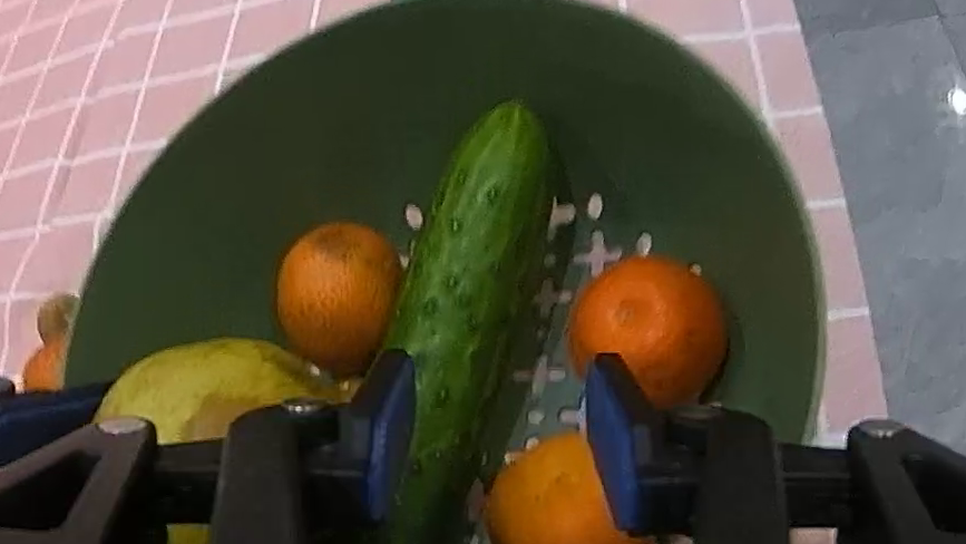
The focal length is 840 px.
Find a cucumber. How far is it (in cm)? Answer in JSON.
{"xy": [478, 251], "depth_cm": 22.9}
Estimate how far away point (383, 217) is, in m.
0.284
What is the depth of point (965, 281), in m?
0.615
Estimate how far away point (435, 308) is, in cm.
22.4
